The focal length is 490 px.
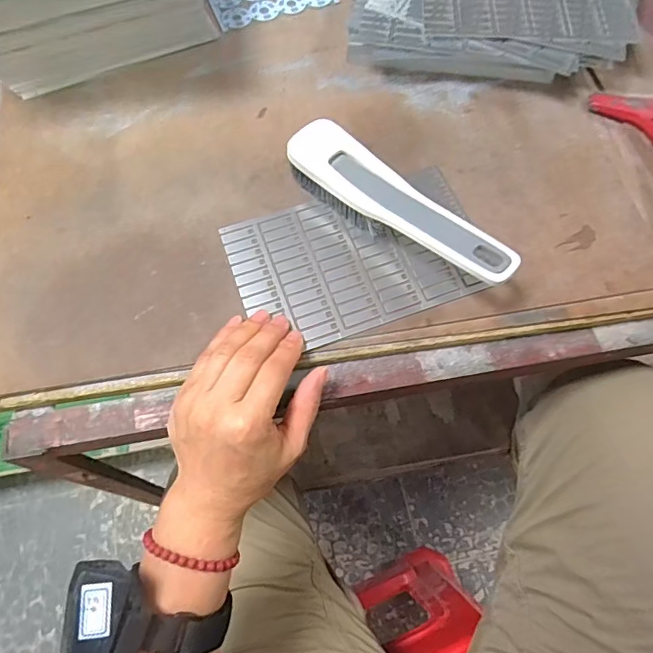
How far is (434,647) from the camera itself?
0.530 meters

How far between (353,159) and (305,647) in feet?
1.381

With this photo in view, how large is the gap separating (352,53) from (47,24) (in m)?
0.262

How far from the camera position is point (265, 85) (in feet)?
1.498

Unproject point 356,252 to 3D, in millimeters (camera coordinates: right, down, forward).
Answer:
(24, -58, 383)

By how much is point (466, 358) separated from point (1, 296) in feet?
1.140

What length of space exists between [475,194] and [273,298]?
0.190 m

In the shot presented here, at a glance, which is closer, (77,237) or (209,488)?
(209,488)

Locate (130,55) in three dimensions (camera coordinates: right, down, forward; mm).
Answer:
(-184, -254, 460)

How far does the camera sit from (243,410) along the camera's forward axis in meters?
0.293

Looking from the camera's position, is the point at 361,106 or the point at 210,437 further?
the point at 361,106

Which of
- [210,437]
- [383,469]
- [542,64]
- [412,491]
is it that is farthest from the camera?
[412,491]

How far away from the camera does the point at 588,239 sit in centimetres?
38.5

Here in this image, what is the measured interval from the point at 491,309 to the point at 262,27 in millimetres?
366

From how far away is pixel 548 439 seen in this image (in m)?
0.428

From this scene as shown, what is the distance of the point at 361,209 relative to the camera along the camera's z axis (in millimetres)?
365

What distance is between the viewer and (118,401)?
13.73 inches

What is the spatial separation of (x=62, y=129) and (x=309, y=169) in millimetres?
235

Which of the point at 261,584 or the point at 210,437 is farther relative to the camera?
the point at 261,584

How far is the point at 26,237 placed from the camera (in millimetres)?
385

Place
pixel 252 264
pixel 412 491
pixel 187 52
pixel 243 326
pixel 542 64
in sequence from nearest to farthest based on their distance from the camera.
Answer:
pixel 243 326, pixel 252 264, pixel 542 64, pixel 187 52, pixel 412 491

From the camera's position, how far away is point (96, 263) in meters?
0.378

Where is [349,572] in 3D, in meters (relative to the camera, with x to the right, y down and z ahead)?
(0.047, 0.491, 0.979)
